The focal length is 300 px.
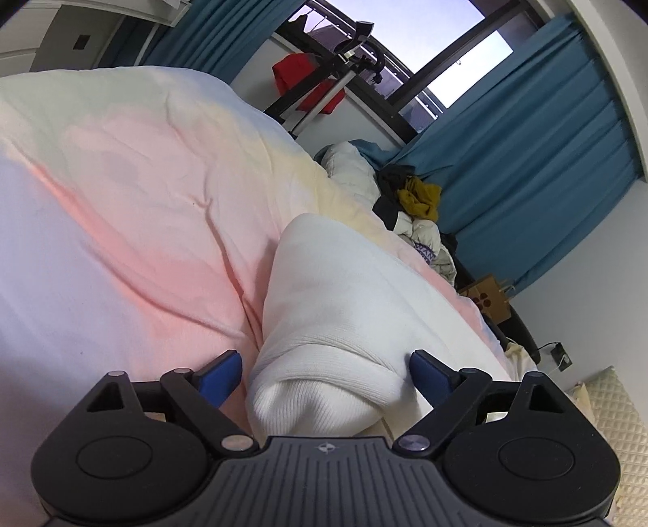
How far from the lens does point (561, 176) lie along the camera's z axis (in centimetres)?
151.1

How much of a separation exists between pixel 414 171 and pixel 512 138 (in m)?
0.694

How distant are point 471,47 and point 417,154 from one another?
3.013 feet

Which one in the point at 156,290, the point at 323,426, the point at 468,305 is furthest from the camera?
the point at 468,305

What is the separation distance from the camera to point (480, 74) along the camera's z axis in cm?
141.2

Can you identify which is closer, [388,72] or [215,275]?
[215,275]

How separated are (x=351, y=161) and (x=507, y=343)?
105.6cm

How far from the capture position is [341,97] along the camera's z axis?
1.387 meters

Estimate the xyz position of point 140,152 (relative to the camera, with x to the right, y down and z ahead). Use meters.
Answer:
(-0.169, -0.118, 0.218)

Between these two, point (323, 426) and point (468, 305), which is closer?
point (323, 426)

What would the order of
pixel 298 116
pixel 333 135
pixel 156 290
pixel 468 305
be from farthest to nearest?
1. pixel 333 135
2. pixel 298 116
3. pixel 468 305
4. pixel 156 290

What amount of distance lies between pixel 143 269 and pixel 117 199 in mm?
64

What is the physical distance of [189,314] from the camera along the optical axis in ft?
0.571

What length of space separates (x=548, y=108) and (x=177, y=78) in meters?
2.004

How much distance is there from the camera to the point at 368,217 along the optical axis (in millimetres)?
617

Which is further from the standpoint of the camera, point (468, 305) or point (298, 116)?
point (298, 116)

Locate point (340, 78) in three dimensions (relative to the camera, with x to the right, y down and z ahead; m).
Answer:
(0.062, -0.904, 1.122)

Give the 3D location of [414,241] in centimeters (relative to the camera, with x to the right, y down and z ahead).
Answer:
(38.3, -18.0, 128.0)

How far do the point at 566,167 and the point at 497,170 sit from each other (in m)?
0.608

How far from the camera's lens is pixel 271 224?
317 millimetres

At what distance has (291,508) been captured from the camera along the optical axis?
0.148ft

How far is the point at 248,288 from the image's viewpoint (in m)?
0.231

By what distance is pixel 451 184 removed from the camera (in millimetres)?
1649
